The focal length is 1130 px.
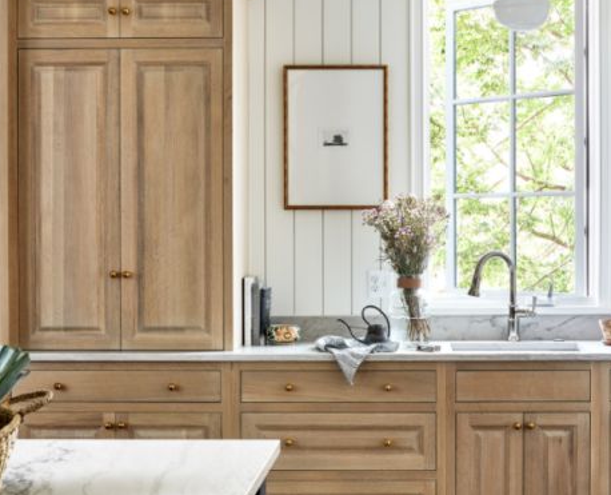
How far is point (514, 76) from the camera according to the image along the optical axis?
4.55m

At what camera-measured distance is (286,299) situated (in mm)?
4417

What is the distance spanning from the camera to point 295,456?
391 cm

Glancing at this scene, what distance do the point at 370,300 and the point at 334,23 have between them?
109 centimetres

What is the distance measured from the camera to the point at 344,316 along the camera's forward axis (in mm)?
4409

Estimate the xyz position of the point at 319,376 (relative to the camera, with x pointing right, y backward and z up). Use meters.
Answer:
(0.05, -3.92, -0.45)

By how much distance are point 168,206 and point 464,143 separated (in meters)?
1.33

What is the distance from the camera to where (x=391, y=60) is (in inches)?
173

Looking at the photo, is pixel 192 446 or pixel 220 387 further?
pixel 220 387

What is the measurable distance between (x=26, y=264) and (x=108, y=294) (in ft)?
1.02

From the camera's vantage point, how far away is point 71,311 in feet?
13.0

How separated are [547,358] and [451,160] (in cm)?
102

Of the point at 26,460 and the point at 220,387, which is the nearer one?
the point at 26,460

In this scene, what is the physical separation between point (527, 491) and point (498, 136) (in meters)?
1.46

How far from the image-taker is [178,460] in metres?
2.16

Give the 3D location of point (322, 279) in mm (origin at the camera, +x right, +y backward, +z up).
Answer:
(65, -4419, -126)

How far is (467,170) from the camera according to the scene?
459 cm

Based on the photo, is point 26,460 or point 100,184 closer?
point 26,460

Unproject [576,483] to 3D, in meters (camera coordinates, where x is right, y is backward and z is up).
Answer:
(0.94, -3.92, -0.82)

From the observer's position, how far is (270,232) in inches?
174

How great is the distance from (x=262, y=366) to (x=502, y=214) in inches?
50.6
